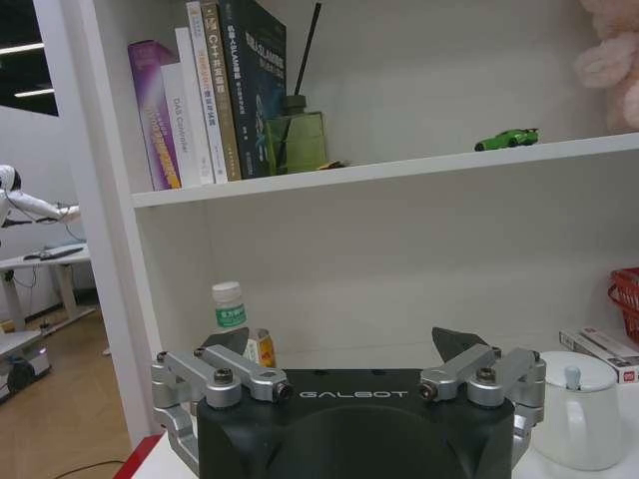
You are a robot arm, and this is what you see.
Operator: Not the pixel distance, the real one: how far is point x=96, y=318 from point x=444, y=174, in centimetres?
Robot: They're about 397.1 centimetres apart.
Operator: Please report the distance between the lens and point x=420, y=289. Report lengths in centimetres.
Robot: Looks like 74.3 centimetres.
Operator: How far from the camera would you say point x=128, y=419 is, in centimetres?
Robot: Around 85.4 centimetres.
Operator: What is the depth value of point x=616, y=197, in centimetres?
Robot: Roughly 68.1 centimetres.
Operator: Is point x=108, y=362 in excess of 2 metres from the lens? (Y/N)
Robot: Y
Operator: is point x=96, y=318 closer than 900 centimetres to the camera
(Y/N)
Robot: Y
